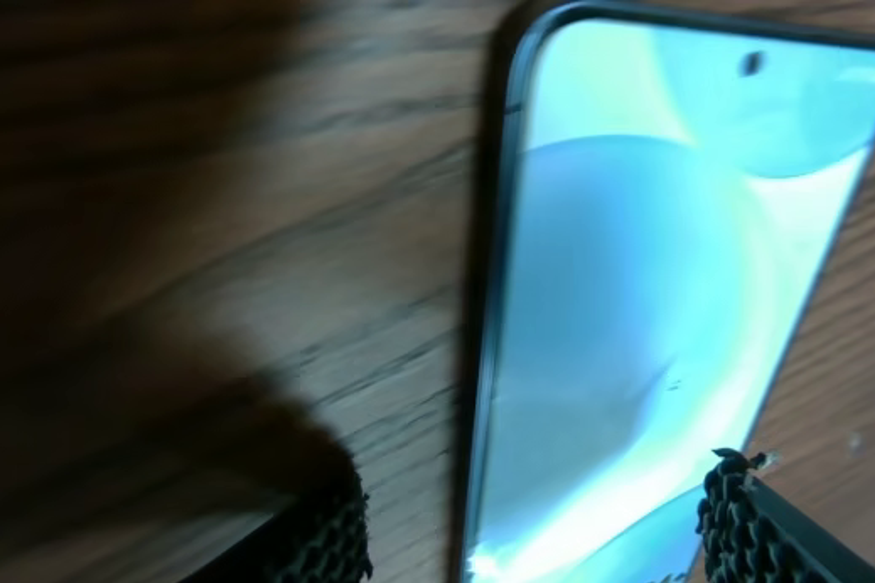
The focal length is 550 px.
Starting from the current fingertip position, how should the arm move in the gripper frame to reach the phone? Right: 2.5 cm, up: 6.2 cm and forward: 0.9 cm.
